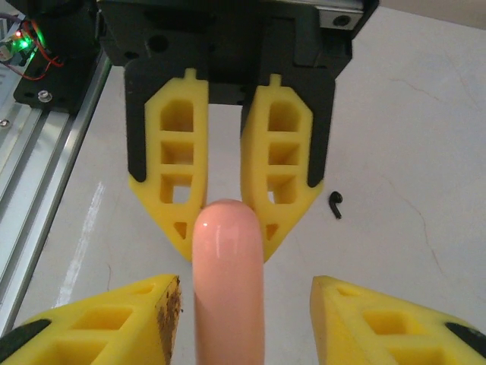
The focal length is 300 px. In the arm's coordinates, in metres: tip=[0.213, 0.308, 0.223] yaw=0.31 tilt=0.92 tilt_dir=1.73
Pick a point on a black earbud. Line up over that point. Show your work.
Black earbud: at (334, 201)
Going straight down, the gripper lands at: (245, 289)
Gap right in the picture ≈ 0.146 m
Gap up in the picture ≈ 0.119 m
Picture right, in the arm's axes = (cos(yaw), sin(yaw)) = (cos(0.31), sin(0.31)) = (0.952, 0.305)
Picture up, in the arm's axes = (-sin(yaw), cos(yaw)) = (-0.305, 0.952)
Move = gap right · picture right + gap up · picture up = 0.146 · (0.952, 0.305) + 0.119 · (-0.305, 0.952) = (0.103, 0.158) m
Goal = tip + move = (0.213, 0.308) + (0.103, 0.158) = (0.316, 0.466) m
Length of the move = √(0.103² + 0.158²) = 0.189 m
Lined up before the move (within 0.02 m)? 0.189 ≥ 0.02, so no
